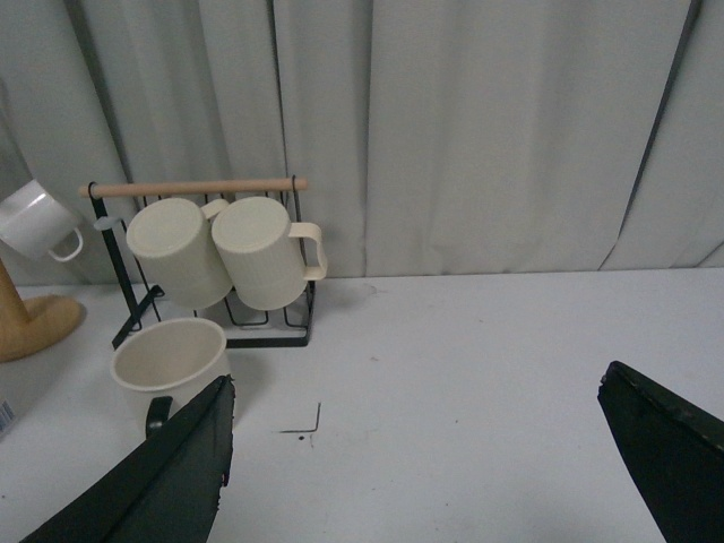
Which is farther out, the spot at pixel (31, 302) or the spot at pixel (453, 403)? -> That would be the spot at pixel (31, 302).
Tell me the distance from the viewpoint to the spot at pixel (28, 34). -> Approximately 0.438 m.
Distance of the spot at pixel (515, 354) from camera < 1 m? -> Yep
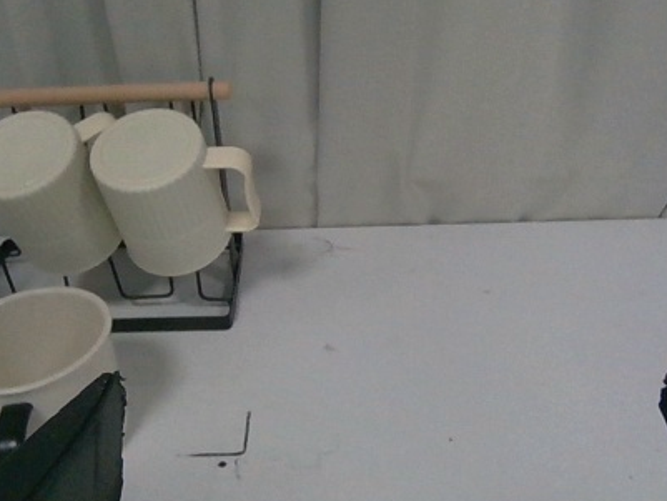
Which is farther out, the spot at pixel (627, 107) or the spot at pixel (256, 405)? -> That would be the spot at pixel (627, 107).
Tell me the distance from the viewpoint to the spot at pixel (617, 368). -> Approximately 0.478 m.
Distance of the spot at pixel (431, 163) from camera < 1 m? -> Yep
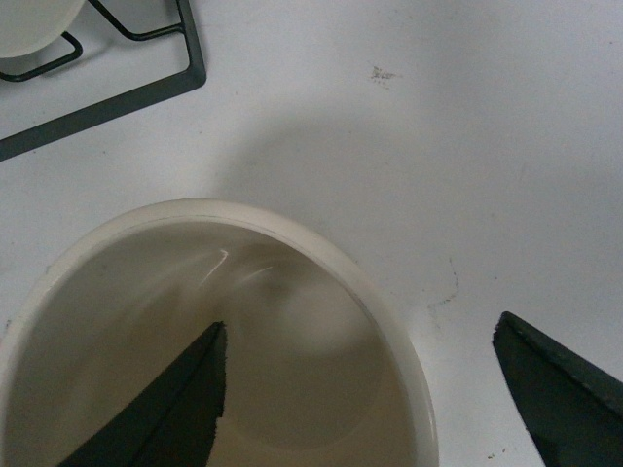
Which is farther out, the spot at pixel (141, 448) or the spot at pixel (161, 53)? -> That would be the spot at pixel (161, 53).
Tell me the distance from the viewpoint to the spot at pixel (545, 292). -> Approximately 0.144 m.
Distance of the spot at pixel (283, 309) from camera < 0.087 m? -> Nope
